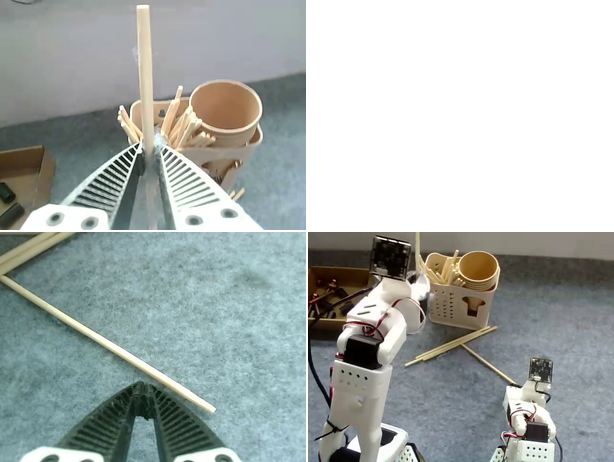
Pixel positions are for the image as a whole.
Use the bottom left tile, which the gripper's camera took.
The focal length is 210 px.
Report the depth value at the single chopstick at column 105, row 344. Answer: Depth: 155 millimetres.
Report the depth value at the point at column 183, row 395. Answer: Depth: 144 millimetres.
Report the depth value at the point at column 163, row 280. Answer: Depth: 169 millimetres.
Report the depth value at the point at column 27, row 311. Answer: Depth: 168 millimetres.
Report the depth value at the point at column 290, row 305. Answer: Depth: 159 millimetres.
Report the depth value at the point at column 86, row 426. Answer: Depth: 88 millimetres.
